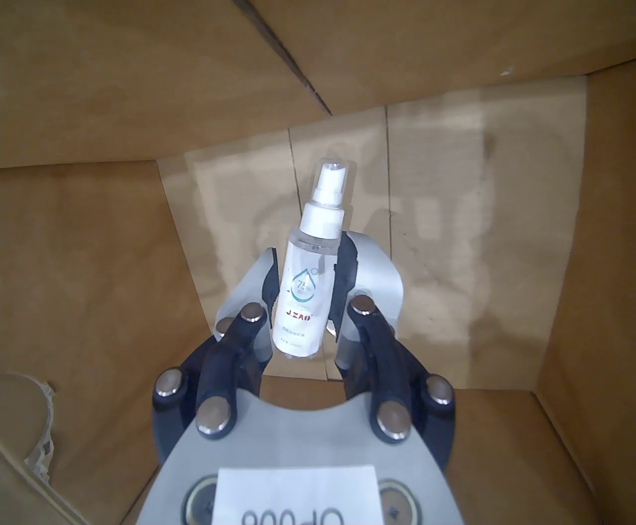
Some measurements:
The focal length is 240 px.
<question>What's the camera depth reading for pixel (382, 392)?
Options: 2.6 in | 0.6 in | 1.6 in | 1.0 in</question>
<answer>2.6 in</answer>
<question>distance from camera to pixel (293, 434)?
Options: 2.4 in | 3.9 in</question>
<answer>2.4 in</answer>
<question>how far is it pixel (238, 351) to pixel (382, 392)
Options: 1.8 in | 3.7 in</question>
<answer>1.8 in</answer>
